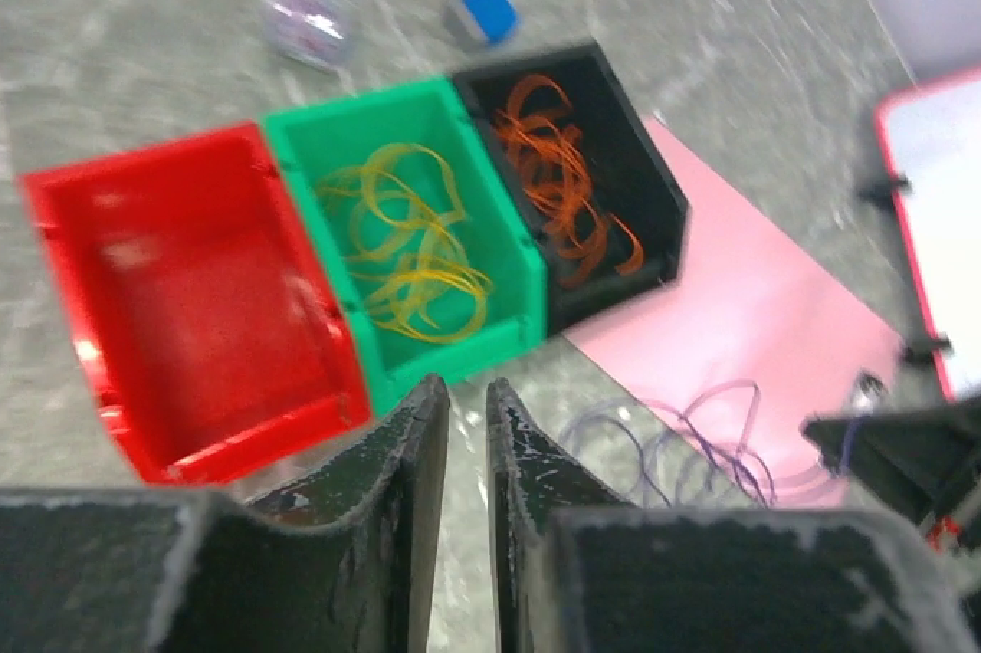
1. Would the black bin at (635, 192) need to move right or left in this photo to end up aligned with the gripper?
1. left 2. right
1.
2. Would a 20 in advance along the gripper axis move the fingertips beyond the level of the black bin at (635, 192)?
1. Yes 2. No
1.
